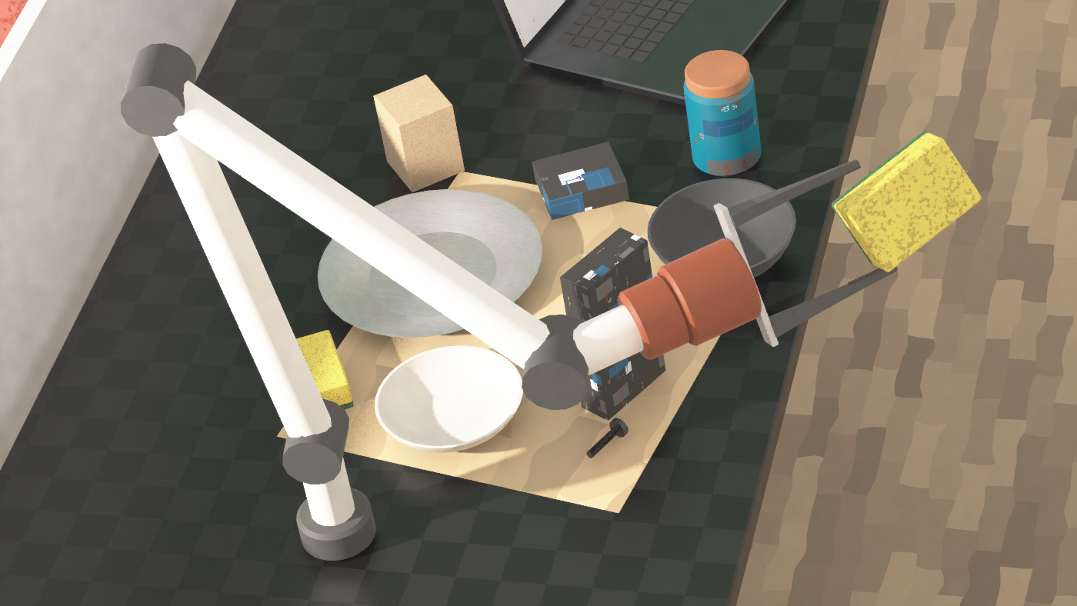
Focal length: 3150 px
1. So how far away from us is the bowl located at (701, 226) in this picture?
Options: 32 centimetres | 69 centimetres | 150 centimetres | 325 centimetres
325 centimetres
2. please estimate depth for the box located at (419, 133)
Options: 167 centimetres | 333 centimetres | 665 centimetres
333 centimetres
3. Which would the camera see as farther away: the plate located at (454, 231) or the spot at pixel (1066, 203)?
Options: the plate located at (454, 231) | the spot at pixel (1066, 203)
the spot at pixel (1066, 203)
